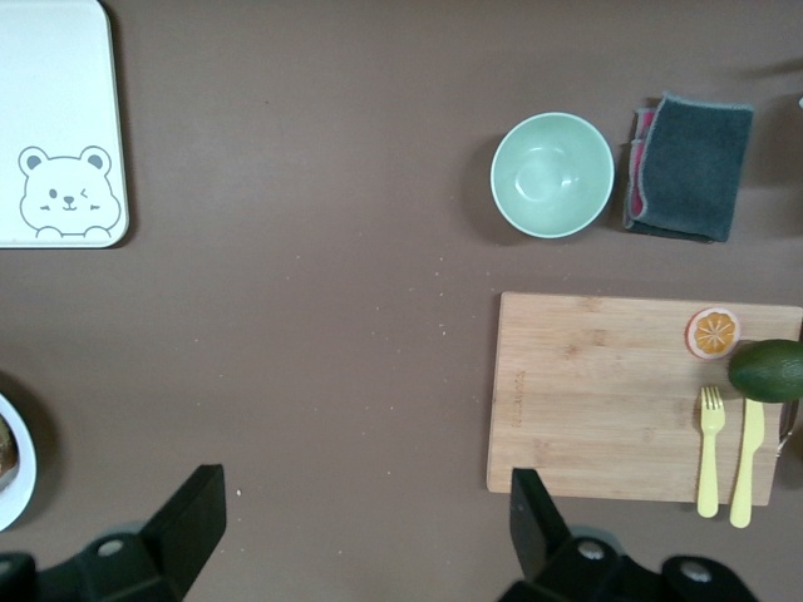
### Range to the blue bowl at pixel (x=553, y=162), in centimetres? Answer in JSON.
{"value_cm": 50.8}

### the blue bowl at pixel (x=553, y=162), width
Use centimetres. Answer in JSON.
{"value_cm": 11.8}

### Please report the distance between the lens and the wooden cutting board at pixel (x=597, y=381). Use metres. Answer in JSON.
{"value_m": 0.548}

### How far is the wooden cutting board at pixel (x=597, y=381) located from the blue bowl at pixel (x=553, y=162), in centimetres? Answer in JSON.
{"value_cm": 24.8}

